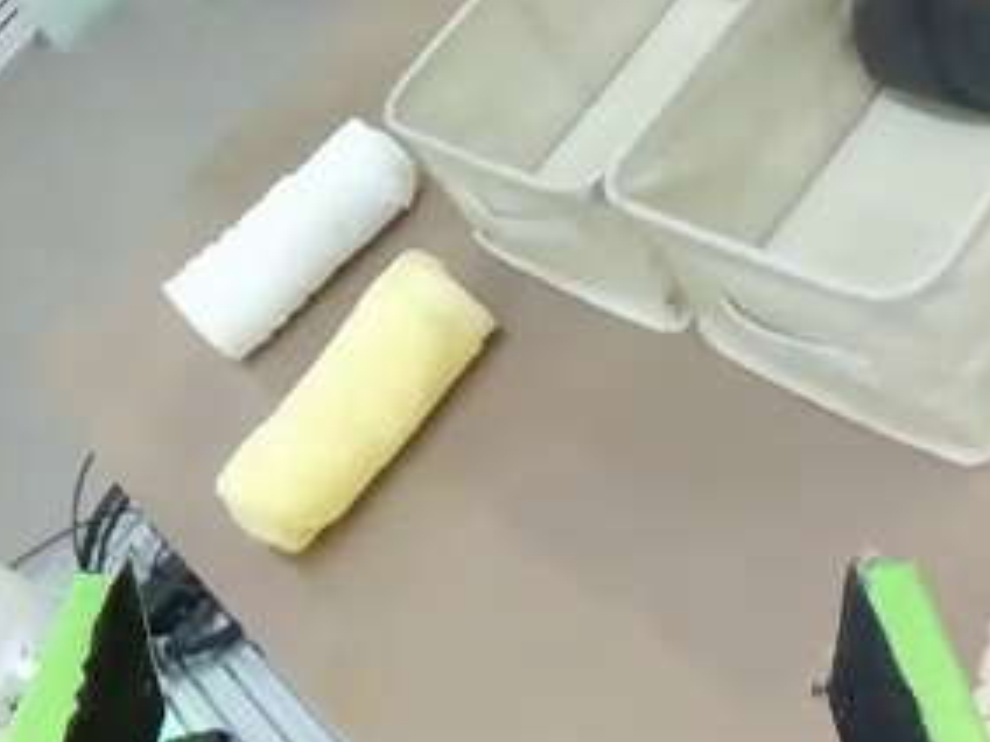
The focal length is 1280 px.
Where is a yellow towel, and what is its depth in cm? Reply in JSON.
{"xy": [414, 334], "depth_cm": 82.7}
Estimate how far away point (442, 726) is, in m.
0.697
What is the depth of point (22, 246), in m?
3.309
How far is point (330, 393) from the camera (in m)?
0.820
